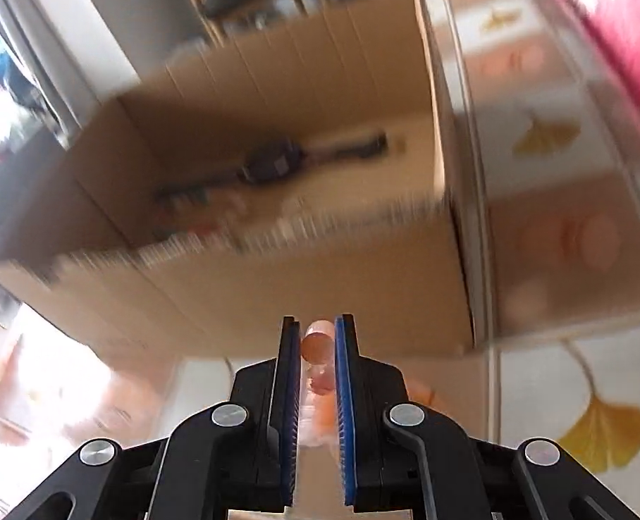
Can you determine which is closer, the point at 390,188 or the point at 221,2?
the point at 390,188

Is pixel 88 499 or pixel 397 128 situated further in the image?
pixel 397 128

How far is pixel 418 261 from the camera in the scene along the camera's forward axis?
0.152 metres

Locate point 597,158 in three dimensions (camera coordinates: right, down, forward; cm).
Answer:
(17.8, -6.2, 23.1)

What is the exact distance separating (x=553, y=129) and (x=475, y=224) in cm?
9.7

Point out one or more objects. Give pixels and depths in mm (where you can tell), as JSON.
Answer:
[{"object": "dark wristwatch", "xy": [273, 161], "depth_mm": 343}, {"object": "pink bead bracelet", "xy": [316, 348]}]

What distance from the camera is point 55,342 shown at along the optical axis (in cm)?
34.2

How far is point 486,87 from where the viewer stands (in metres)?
0.322

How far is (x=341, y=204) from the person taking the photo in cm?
30.8

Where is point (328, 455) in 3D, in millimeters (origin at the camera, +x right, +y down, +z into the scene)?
(4, 99, 204)

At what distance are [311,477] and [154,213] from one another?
0.292 metres

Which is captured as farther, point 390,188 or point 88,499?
point 390,188

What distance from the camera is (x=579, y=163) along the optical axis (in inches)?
9.31

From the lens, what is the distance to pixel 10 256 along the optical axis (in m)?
0.255

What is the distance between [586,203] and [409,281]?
0.141 meters

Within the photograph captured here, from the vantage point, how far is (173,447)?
6.9 centimetres

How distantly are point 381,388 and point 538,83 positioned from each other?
30.8 centimetres

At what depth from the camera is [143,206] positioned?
15.57 inches
